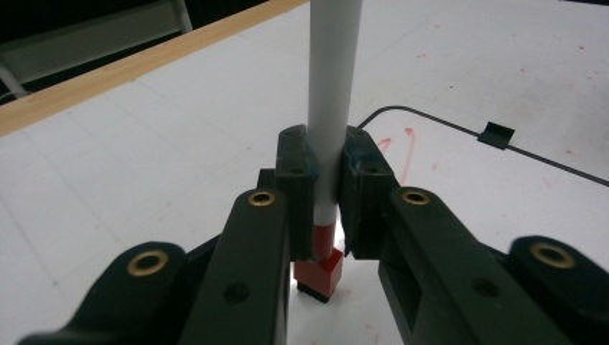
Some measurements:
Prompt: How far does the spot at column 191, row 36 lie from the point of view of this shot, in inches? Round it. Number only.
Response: 15

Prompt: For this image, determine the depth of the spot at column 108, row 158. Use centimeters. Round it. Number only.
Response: 20

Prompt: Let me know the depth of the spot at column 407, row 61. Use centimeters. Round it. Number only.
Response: 28

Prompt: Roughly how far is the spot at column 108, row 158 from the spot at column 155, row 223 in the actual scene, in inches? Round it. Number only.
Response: 3

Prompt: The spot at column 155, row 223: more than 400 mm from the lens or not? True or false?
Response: False

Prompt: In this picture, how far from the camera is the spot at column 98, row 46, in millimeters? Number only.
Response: 1380

